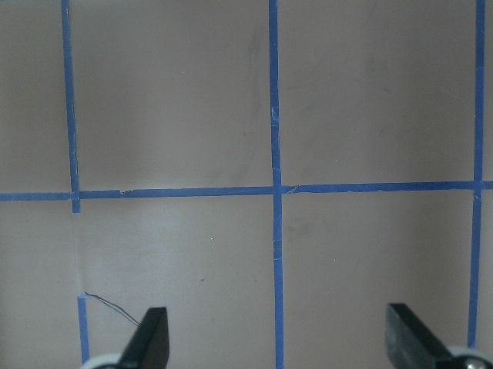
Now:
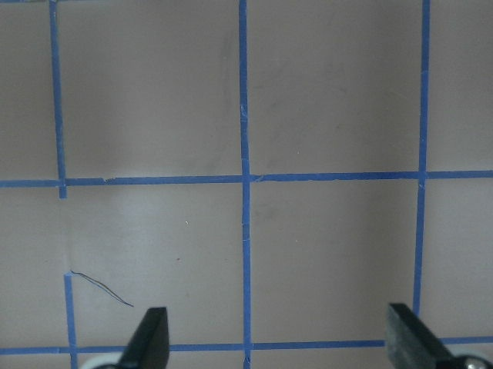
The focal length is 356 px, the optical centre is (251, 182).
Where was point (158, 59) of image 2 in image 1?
[180, 59]
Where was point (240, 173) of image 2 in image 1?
[271, 184]
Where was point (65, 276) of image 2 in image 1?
[79, 298]
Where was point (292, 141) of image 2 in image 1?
[329, 148]
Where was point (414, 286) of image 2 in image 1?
[468, 311]
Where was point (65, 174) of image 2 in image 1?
[78, 186]
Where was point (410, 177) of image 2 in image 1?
[464, 188]
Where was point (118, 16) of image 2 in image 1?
[136, 12]
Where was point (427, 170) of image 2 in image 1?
[483, 179]
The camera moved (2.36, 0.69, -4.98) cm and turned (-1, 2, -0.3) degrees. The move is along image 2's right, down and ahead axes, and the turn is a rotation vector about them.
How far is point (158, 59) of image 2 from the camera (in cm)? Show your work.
Same point in image 1: (180, 59)
Lens distortion: small
With the camera's turn undone = (180, 59) rotated by (1, -2, 0.3) degrees = (167, 51)
Parallax in x = 167 - 158 = 9 px, too small to triangulate
Depth ≈ 46.1 cm
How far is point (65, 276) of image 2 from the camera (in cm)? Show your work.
Same point in image 1: (79, 298)
Lens distortion: small
With the camera's turn undone = (79, 298) rotated by (1, -2, 0.3) degrees = (64, 292)
Parallax in y = 292 - 276 = 16 px
Pixels from centre = 292 - 182 = 110 px
Depth = (focal length · move down - pixels from centre · move ahead) / parallax = (356 · 0.69 - 110 · (-4.98)) / 16 = (245.64 - (-547.8)) / 16 = 793.44 / 16 = 49.6 cm
